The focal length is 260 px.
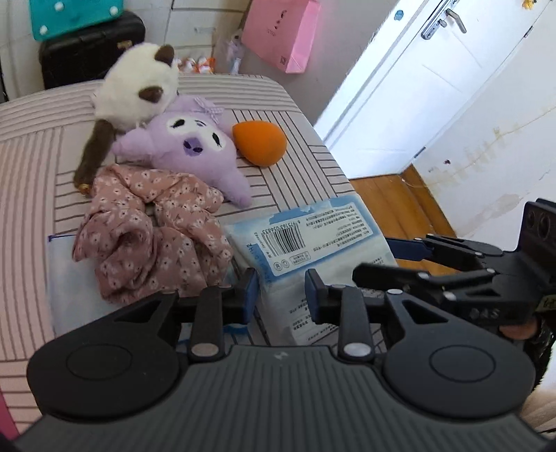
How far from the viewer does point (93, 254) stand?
4.17 inches

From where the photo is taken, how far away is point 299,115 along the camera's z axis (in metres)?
0.31

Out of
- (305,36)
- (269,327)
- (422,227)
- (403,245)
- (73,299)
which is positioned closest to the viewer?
(73,299)

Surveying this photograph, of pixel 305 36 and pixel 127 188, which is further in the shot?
pixel 305 36

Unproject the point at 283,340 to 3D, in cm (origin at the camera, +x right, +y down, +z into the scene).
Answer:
(0.3, 8.7, 16.4)

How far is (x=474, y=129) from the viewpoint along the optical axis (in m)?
1.11

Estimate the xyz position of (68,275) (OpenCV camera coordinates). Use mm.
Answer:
(-129, 37, 115)

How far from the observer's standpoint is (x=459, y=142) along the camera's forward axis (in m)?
1.22

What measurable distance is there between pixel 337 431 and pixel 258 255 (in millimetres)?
129

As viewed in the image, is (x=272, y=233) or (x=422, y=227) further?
(x=422, y=227)

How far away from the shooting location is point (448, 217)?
1.39 m

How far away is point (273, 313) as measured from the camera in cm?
16.8

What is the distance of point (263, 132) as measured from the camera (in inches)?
8.51

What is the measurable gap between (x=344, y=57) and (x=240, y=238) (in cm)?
69.2

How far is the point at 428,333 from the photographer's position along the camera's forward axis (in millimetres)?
61

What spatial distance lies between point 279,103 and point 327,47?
51.8 centimetres

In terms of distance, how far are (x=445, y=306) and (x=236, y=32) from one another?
1201 mm
